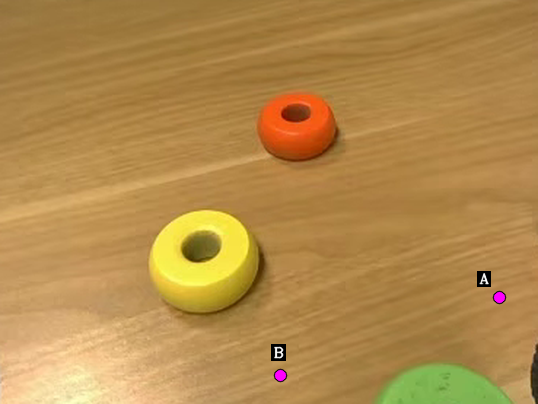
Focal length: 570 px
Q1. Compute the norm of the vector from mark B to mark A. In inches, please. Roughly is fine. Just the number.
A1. 4

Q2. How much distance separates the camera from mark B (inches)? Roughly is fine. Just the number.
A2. 9

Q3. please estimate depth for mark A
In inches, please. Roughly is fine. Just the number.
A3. 10

